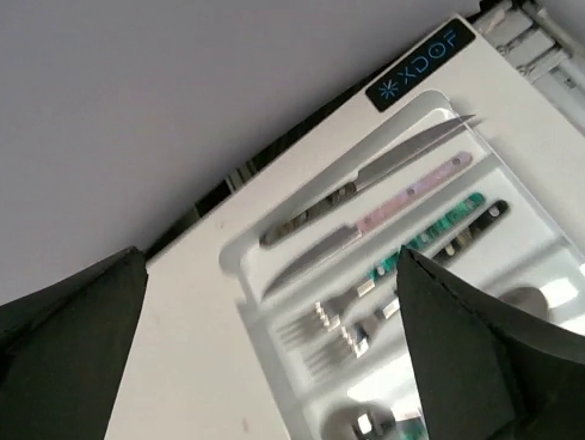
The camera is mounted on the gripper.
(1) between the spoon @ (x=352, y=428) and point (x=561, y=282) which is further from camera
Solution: the spoon @ (x=352, y=428)
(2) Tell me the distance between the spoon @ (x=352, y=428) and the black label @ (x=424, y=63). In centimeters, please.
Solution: about 33.2 cm
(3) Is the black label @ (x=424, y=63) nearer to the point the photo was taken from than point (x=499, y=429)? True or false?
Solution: false
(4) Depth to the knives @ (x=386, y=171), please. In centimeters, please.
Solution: about 42.7 cm
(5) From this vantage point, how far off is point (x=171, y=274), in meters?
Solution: about 0.540 m
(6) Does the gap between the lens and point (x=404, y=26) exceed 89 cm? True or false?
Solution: false
